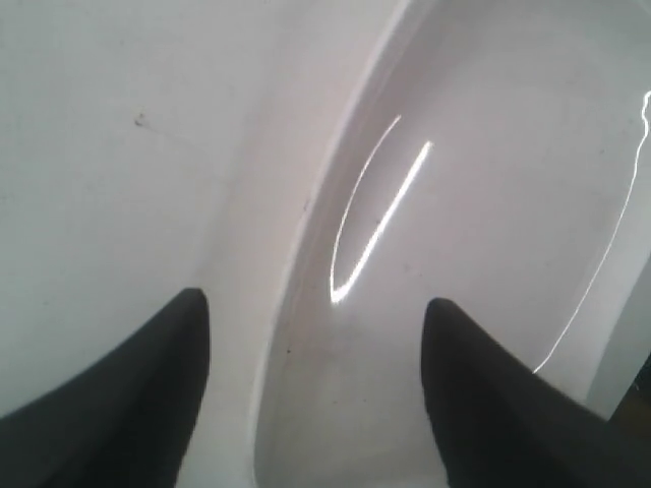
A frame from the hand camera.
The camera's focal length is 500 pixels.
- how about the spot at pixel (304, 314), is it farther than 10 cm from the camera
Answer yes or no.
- Yes.
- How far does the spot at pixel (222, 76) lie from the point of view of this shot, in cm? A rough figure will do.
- The spot at pixel (222, 76) sits about 16 cm away.
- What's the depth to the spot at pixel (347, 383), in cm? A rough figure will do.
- It's 22 cm away.
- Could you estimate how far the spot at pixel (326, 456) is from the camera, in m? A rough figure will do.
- 0.22 m or so.
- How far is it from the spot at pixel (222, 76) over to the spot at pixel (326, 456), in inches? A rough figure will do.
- That's roughly 7 in.
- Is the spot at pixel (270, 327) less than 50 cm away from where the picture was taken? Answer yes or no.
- Yes.
